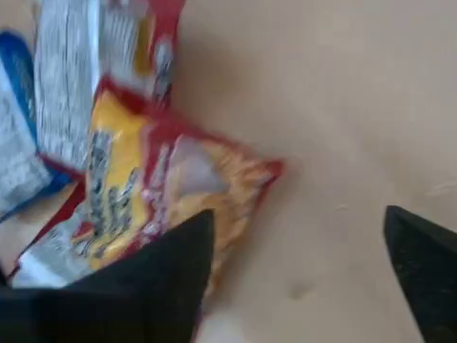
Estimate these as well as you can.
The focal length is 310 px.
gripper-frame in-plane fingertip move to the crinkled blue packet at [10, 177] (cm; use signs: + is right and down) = -22.4, 3.7
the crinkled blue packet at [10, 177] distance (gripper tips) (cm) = 26.5
